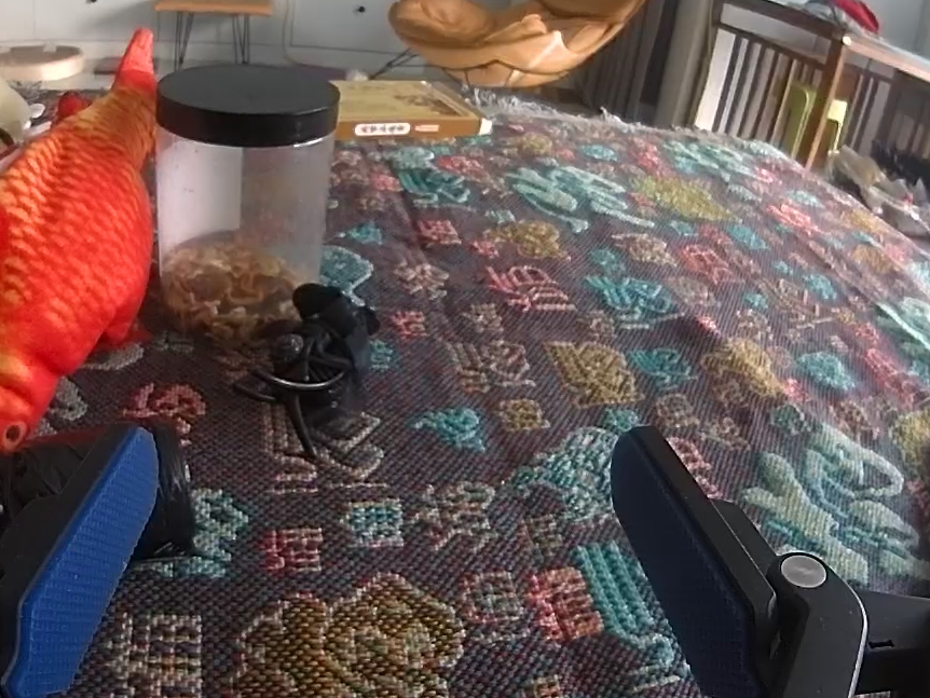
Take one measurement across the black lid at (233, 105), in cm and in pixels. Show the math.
True span ≈ 7.9 cm
Endpoints: (156, 105), (338, 105)
Span in pixels = 338 - 156 = 182 px
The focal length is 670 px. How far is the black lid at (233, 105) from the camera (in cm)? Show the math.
Distance from the camera = focal length * true span / span in pixels = 670 * 7.9 / 182 = 29.1 cm
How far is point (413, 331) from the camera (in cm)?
34.2
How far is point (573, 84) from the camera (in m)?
2.81
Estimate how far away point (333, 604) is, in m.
0.20
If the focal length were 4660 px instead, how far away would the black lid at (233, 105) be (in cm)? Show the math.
Distance from the camera = focal length * true span / span in pixels = 4660 * 7.9 / 182 = 202.3 cm
